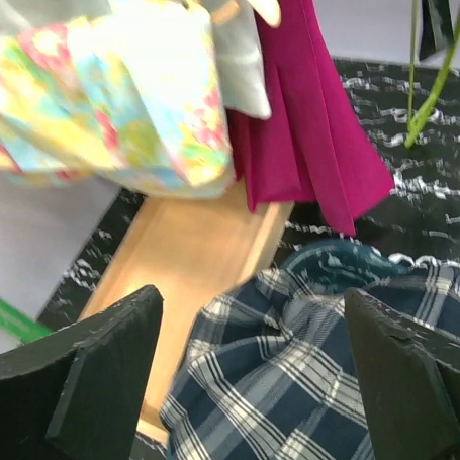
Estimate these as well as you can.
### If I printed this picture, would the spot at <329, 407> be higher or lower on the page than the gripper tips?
lower

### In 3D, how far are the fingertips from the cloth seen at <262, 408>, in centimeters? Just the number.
25.2

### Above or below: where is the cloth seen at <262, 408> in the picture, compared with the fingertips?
below

